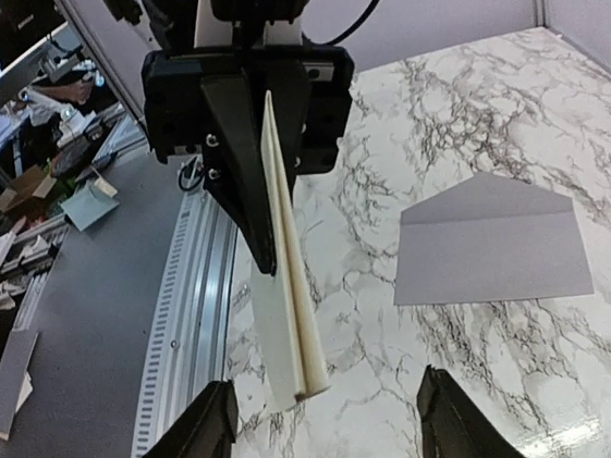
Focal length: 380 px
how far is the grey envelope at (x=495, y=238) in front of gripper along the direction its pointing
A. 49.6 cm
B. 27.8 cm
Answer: B. 27.8 cm
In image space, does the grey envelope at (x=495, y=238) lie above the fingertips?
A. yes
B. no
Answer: A. yes
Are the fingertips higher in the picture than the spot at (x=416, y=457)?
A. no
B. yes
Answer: B. yes
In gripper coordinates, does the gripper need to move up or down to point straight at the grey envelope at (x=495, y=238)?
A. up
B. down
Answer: B. down
